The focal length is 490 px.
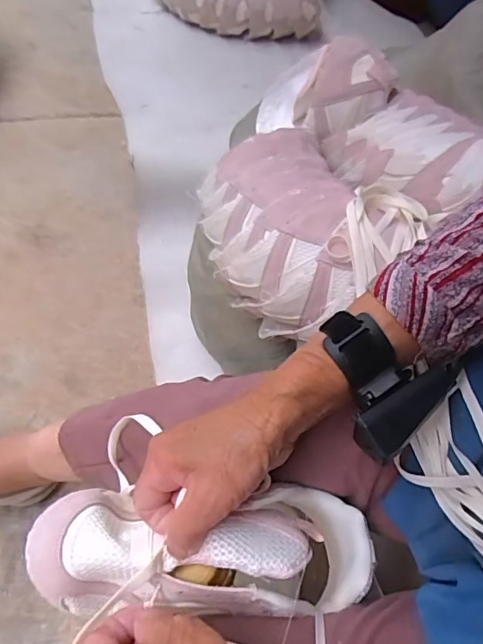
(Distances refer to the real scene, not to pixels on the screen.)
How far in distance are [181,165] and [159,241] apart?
0.23 m

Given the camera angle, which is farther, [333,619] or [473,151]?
[473,151]

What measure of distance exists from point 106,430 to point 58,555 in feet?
0.56

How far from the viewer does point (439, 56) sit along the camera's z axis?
2.045 feet

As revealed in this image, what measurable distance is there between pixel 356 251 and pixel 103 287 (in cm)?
59.5

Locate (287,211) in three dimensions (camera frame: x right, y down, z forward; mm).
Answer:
(47, -104, 454)

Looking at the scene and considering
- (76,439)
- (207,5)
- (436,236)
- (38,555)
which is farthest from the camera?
(207,5)

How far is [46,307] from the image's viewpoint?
898 millimetres

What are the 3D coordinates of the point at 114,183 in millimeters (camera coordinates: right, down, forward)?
(-239, -281, 1030)

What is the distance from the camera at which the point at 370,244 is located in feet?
1.35

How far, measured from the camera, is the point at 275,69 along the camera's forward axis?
4.327 ft

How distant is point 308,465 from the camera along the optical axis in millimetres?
369

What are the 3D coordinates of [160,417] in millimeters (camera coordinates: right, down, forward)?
(-60, 75, 418)

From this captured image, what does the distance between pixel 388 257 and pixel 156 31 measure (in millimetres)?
1214

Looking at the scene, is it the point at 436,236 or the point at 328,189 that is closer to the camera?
the point at 436,236

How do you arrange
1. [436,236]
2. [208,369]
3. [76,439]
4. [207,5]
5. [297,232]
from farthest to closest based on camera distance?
[207,5], [208,369], [76,439], [297,232], [436,236]

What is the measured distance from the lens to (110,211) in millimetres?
1002

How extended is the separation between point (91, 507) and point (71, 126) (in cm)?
102.9

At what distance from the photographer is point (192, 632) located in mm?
258

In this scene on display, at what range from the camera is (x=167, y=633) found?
0.26m

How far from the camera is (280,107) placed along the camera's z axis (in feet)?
2.40

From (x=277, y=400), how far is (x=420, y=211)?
246 millimetres

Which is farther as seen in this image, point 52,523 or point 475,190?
point 475,190
